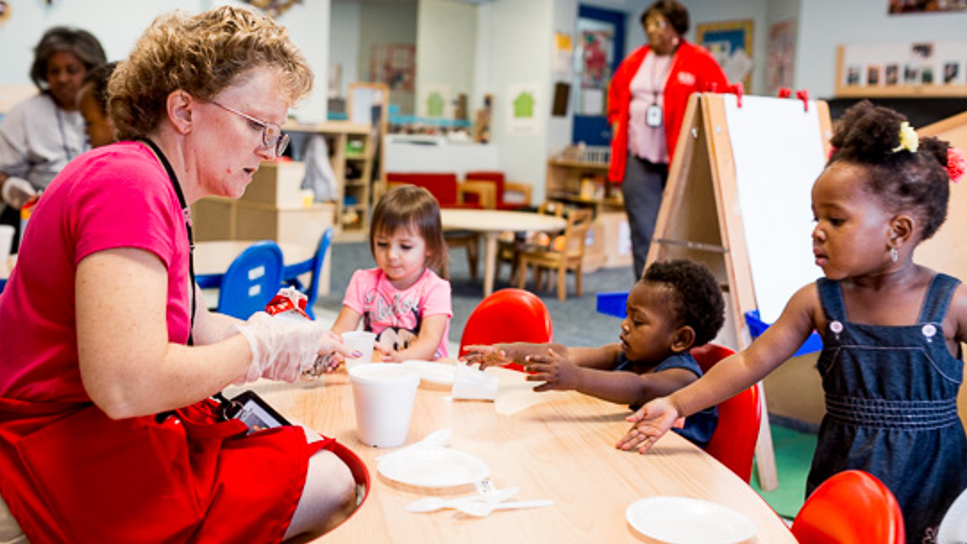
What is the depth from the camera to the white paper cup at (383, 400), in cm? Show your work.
Edges: (383, 363), (383, 448)
Actual size across the line of sight ≈ 12.7 cm
Size in pixels = 448 - 363 = 85 px
Focal length ≈ 880 px
Depth = focal length · actual size / size in pixels = 880 · 12.7 / 85 = 131.5 cm
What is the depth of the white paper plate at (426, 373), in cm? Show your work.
Edges: (402, 364), (455, 371)
Actual size across the line of sight ≈ 10.5 cm
Size in pixels = √((455 - 402)² + (371 - 364)²) = 53 px
Depth = focal length · actual size / size in pixels = 880 · 10.5 / 53 = 174.3 cm
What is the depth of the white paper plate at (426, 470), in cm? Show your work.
Edges: (376, 467), (488, 468)
Actual size across the line of sight ≈ 15.4 cm
Size in pixels = √((488 - 376)² + (468 - 467)²) = 112 px
Depth = focal length · actual size / size in pixels = 880 · 15.4 / 112 = 121.0 cm
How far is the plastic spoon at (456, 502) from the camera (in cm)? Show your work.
Edges: (406, 507), (516, 492)
Actual size across the line of sight ≈ 13.8 cm
Size in pixels = √((516 - 406)² + (507 - 492)²) = 111 px
Depth = focal length · actual size / size in pixels = 880 · 13.8 / 111 = 109.4 cm
